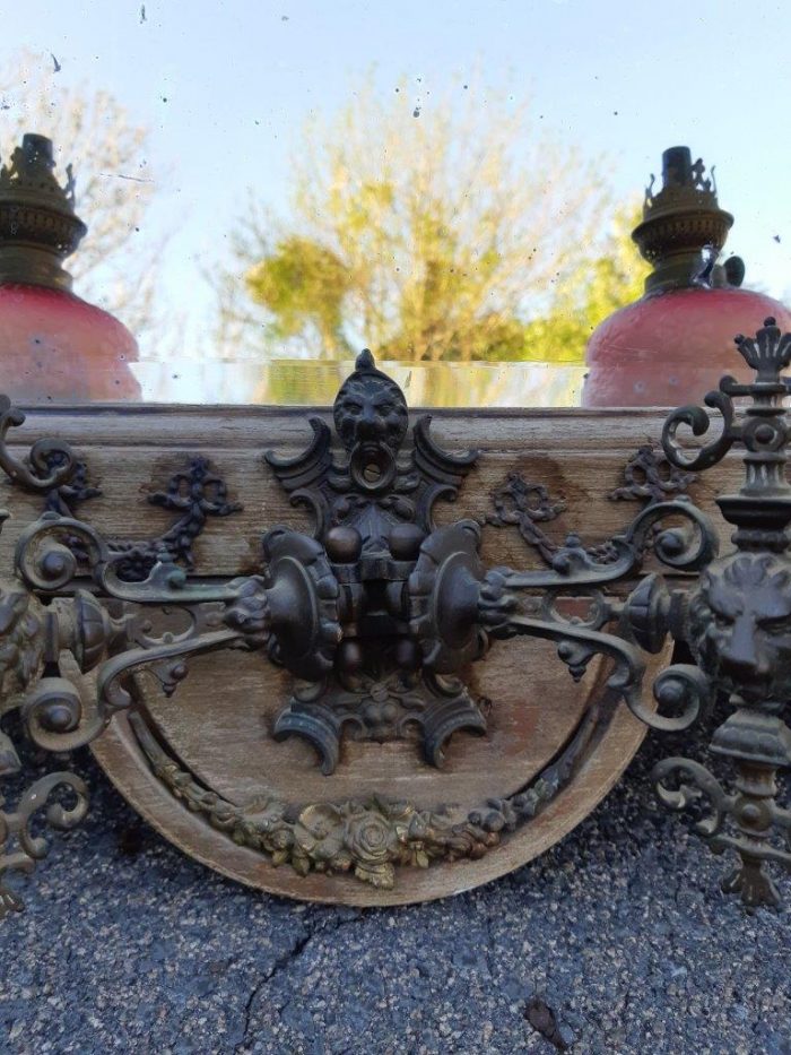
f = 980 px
What's the actual width across the grotesque face mask at 370,408? Use meters. Just the number.

0.041

The carved rose at 372,847 — real length? Use meters. Just the number.

0.045

